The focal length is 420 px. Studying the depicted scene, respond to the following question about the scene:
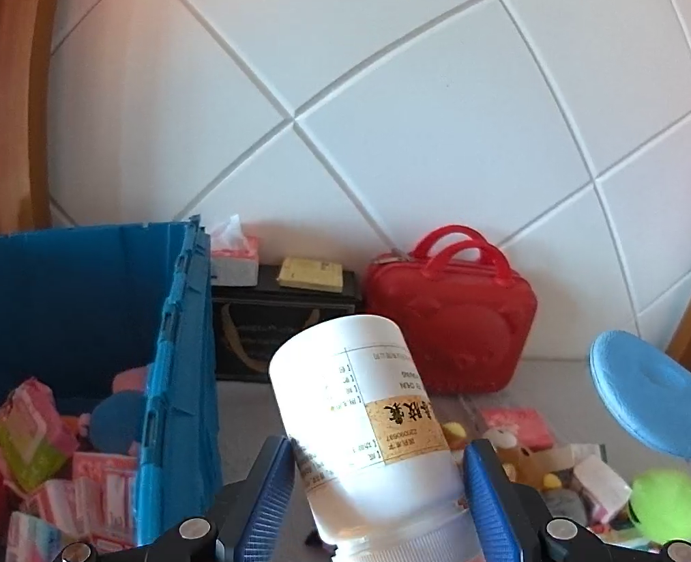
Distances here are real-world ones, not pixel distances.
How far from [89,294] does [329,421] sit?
1.905 ft

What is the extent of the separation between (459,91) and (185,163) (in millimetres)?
476

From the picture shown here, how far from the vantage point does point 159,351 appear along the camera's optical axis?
0.28 meters

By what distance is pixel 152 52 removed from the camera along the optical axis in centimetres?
56.7

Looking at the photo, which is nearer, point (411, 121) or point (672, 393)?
point (672, 393)

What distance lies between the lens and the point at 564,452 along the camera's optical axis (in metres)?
0.49

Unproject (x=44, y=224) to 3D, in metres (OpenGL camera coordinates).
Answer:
(-0.522, 0.117, -0.590)

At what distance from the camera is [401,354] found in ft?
0.40

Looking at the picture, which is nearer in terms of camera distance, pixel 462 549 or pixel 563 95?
pixel 462 549

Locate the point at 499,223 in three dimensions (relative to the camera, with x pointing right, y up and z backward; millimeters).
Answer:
(294, 116, -769)

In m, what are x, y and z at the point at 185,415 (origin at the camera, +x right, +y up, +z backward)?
(-0.107, -0.085, -0.252)

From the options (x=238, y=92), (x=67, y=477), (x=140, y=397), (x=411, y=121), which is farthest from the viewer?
(x=411, y=121)

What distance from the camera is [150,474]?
18.5cm

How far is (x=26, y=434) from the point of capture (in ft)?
1.25

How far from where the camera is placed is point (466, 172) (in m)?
0.72

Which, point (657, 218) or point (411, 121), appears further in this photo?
point (657, 218)

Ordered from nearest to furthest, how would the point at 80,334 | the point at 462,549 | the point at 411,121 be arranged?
the point at 462,549 < the point at 80,334 < the point at 411,121

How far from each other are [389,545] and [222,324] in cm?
59.8

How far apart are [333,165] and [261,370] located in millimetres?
366

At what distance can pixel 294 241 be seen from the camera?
2.442ft

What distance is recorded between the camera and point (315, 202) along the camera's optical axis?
71.9 centimetres

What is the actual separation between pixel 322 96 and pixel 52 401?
593 mm

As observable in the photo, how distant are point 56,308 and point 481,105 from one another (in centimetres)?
76.9
